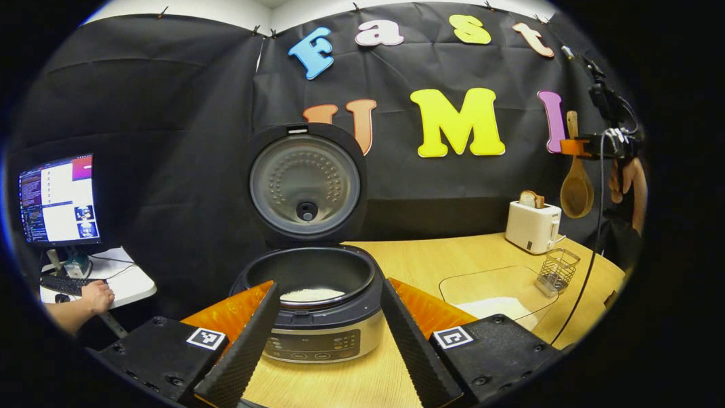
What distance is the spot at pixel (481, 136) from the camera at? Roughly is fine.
64 centimetres
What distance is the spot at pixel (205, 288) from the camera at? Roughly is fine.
70 centimetres
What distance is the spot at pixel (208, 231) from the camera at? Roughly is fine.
73 centimetres
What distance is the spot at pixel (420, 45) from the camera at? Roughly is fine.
62 centimetres
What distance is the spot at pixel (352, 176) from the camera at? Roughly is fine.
35 centimetres
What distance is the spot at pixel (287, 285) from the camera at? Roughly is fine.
32 centimetres
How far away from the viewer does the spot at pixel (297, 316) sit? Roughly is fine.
19 centimetres
